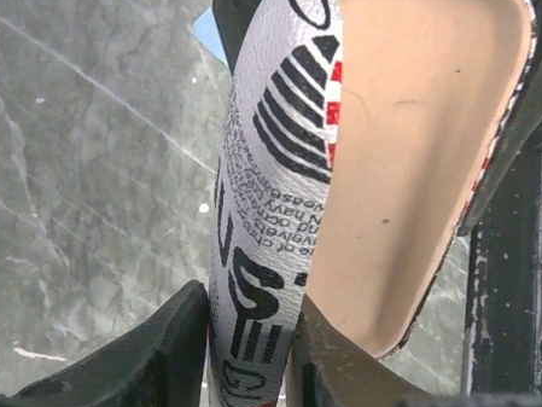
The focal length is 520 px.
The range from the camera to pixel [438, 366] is 39.6 cm.
